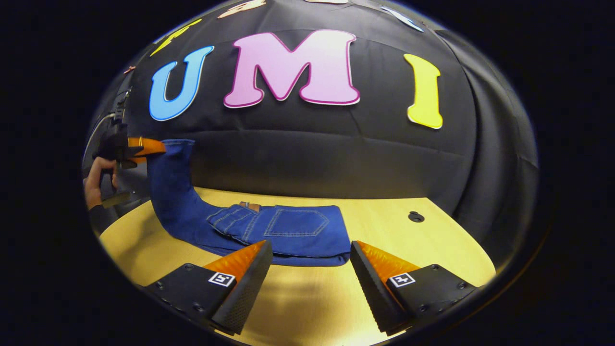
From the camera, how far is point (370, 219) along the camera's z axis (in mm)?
370

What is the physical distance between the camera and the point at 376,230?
32.5 centimetres

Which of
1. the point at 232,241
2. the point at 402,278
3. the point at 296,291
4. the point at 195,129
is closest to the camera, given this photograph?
the point at 402,278

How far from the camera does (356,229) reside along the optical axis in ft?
1.101

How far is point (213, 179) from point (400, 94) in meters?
0.681

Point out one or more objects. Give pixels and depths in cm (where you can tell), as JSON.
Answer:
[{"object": "legs", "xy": [168, 182]}, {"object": "blue jeans", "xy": [283, 230], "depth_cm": 29.8}, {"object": "wooden table", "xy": [432, 245]}]

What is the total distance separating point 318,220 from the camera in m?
0.337

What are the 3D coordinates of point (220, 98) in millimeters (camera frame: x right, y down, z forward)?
(-253, -257, 336)

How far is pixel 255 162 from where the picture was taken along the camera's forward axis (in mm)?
436

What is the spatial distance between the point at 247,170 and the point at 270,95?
0.262m

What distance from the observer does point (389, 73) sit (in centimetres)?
28.0

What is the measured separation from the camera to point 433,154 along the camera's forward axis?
14.89 inches

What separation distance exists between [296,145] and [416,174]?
1.315ft

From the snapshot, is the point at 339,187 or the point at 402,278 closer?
the point at 402,278

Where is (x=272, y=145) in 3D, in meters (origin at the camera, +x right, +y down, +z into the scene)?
(-0.099, -0.097, 0.408)

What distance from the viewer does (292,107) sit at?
0.353 metres

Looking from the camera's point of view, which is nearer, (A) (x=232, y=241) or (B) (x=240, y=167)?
(A) (x=232, y=241)

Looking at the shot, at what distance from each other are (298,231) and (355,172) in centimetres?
25.3
